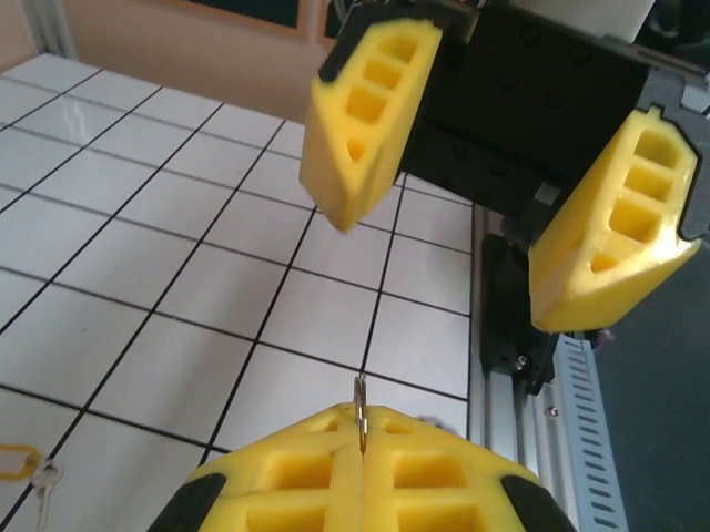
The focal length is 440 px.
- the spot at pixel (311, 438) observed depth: 7.5 centimeters.
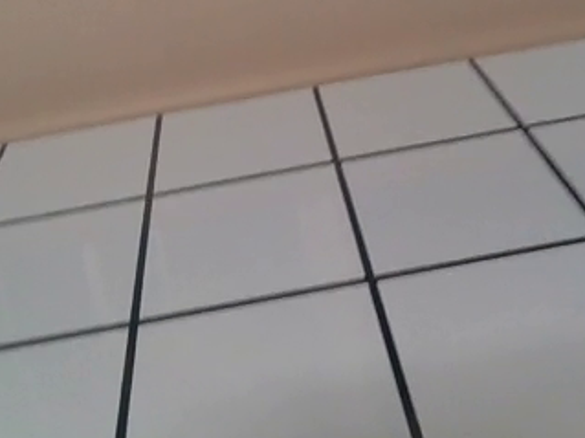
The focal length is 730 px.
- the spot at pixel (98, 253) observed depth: 34.7 centimeters.
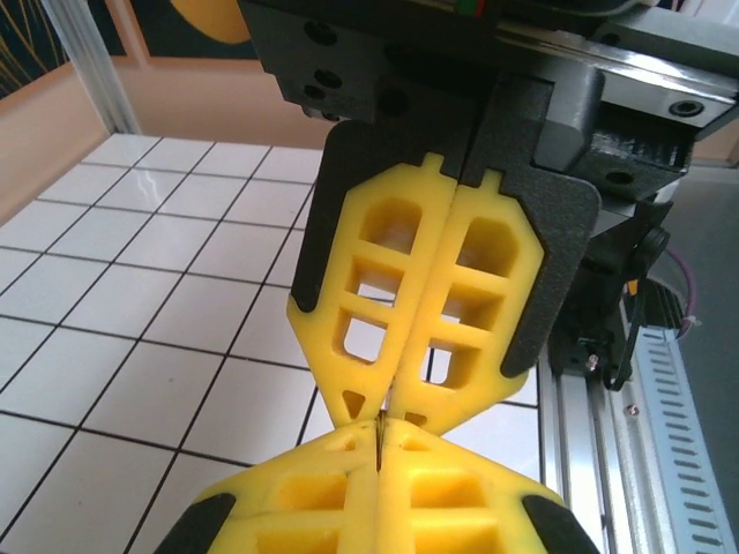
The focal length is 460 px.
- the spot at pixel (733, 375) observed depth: 41.6 centimeters.
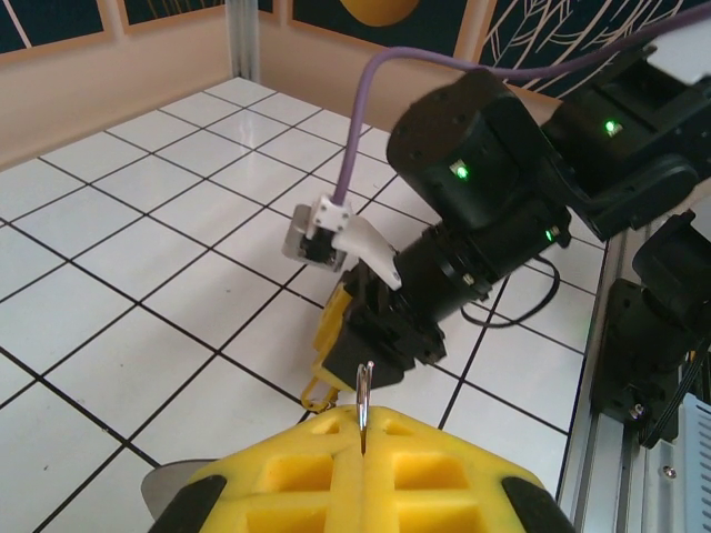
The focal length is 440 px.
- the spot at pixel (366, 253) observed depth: 27.2 centimeters.
